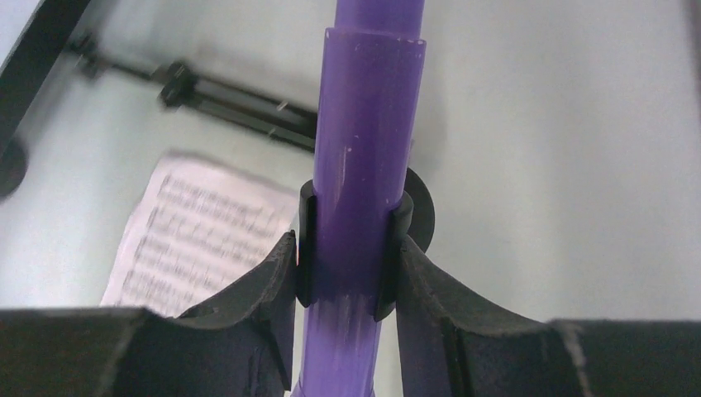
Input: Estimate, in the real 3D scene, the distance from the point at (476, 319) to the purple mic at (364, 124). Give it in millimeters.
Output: 67 mm
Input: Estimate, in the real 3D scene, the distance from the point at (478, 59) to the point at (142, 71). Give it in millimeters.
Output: 442 mm
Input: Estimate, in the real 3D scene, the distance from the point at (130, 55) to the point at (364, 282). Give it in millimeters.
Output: 604 mm
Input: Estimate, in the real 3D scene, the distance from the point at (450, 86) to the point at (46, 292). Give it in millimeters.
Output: 611 mm
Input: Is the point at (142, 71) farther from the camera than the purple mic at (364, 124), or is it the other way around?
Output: The point at (142, 71)
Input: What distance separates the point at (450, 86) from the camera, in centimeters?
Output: 44.8 cm
